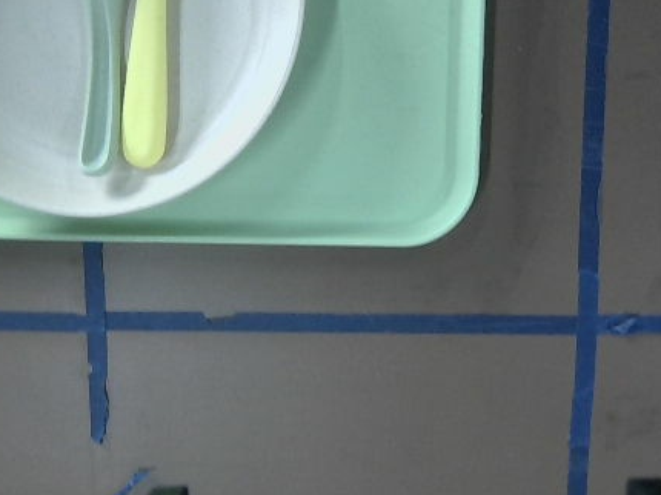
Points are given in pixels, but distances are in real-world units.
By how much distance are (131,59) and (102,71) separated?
17mm

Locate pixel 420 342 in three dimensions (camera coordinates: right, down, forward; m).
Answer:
(0.045, 0.047, 0.354)

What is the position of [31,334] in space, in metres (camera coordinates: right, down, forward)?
(-0.150, 0.044, 0.363)

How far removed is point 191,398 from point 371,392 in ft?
0.299

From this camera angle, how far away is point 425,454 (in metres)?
0.363

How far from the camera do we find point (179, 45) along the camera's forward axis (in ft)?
1.104

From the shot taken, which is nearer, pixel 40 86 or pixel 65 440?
pixel 40 86

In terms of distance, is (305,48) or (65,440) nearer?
(305,48)

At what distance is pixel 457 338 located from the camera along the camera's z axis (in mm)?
353

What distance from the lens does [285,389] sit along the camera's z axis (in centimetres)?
36.1

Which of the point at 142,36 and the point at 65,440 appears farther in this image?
the point at 65,440

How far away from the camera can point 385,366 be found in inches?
14.05

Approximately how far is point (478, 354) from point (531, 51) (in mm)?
148

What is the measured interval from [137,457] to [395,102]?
0.222 metres

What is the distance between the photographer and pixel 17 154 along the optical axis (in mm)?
348

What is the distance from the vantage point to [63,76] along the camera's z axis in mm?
342

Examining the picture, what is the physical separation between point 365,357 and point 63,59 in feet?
0.670

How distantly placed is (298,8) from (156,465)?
23.6 centimetres

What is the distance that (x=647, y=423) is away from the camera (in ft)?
1.164

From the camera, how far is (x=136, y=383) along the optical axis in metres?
0.364

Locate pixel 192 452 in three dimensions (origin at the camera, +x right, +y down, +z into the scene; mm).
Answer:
(-70, 105, 368)
